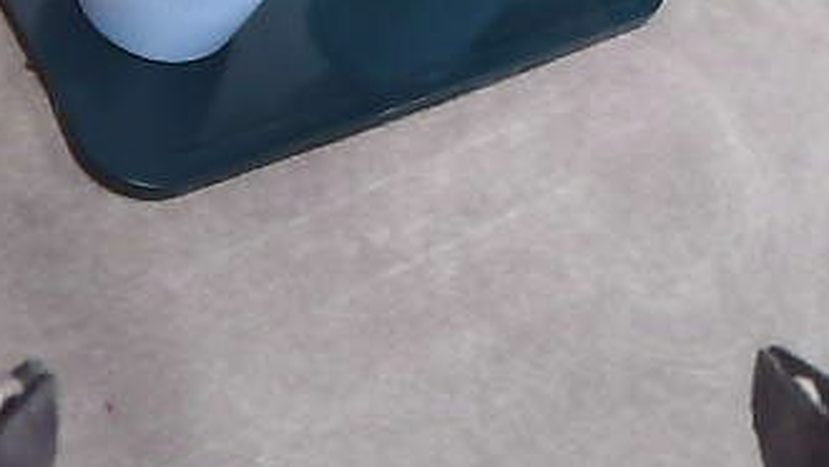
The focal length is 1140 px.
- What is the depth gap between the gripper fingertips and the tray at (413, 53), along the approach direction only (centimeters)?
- 29.6 cm
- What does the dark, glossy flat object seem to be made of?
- Smooth, shiny plastic, by the look of it
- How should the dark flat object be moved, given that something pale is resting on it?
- Keep it level and move it slowly so the pale item doesn't slide off.
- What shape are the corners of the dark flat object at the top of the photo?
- Rounded
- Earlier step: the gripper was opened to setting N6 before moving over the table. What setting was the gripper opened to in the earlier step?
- Setting N6
